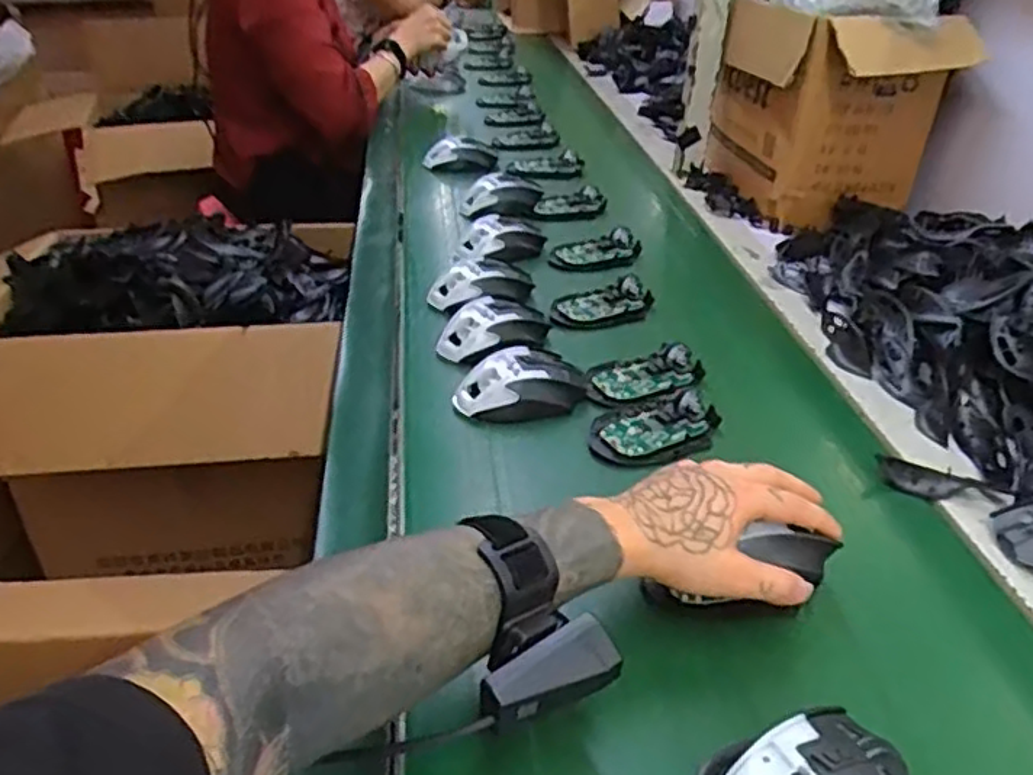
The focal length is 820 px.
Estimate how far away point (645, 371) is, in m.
0.728
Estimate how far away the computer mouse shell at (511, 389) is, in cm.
71.1
